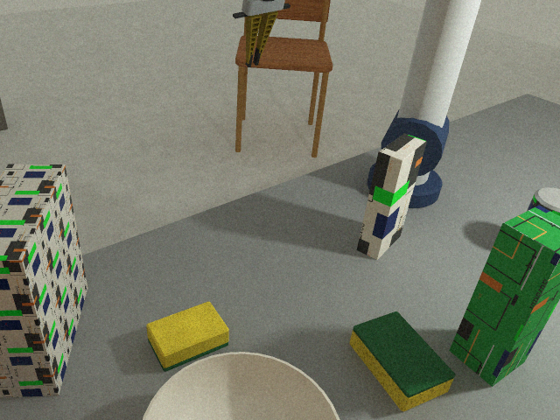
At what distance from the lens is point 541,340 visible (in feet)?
2.31

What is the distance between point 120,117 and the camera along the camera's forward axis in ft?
8.77

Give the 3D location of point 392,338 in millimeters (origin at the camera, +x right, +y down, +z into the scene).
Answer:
(142, 162, 637)

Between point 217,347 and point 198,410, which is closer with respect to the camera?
point 198,410

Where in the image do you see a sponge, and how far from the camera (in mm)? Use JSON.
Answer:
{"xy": [187, 335], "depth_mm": 612}

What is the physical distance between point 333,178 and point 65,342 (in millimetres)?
612

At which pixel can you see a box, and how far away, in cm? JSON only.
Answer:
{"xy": [23, 279], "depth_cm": 45.9}

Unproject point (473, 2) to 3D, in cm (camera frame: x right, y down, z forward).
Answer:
(29.5, -31.7, 77.4)

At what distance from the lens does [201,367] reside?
0.55 m

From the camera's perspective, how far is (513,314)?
0.58 metres

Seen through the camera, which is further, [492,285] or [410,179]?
[410,179]

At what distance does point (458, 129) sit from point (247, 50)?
0.62 metres

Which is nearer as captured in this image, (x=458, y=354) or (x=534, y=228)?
(x=534, y=228)

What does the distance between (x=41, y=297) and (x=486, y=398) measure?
0.53 metres

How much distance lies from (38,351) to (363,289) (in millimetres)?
453

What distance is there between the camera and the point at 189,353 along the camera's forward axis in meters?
0.61

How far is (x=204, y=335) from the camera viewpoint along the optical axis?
2.017 feet

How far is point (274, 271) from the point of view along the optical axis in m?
0.77

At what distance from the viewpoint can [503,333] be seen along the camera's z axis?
1.948 ft
